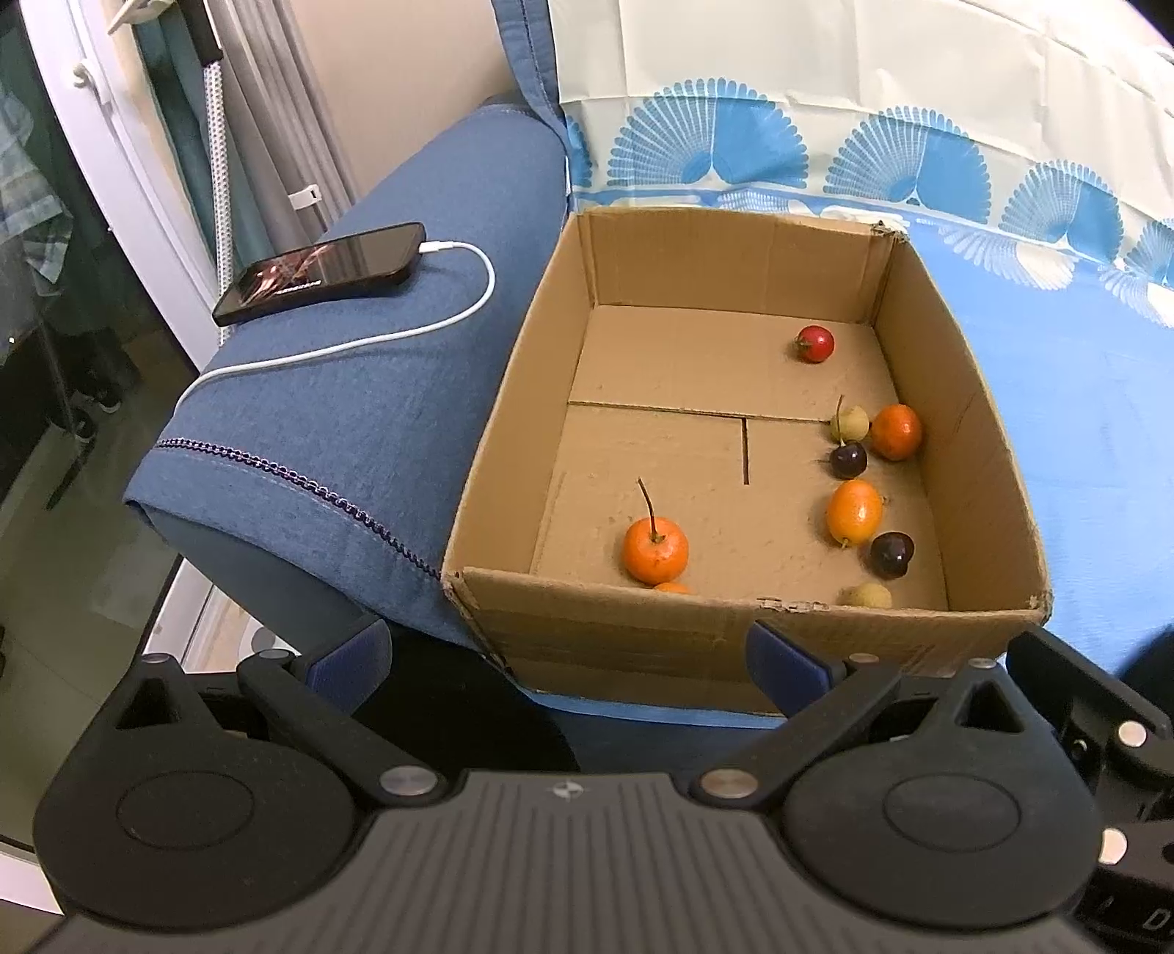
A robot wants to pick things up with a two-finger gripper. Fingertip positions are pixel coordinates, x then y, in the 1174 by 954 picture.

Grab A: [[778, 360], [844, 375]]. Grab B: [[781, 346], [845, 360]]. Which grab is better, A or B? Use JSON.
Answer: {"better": "B", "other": "slips"}

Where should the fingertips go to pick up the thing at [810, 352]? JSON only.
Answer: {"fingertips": [[782, 349], [842, 357]]}

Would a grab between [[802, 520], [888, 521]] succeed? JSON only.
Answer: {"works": true}

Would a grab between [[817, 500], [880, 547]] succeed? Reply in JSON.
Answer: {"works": false, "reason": "blocked"}

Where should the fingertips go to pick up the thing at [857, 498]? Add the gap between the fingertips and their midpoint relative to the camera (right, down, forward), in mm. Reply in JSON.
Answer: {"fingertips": [[809, 525], [883, 526]], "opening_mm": 52, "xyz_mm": [174, 23, 317]}

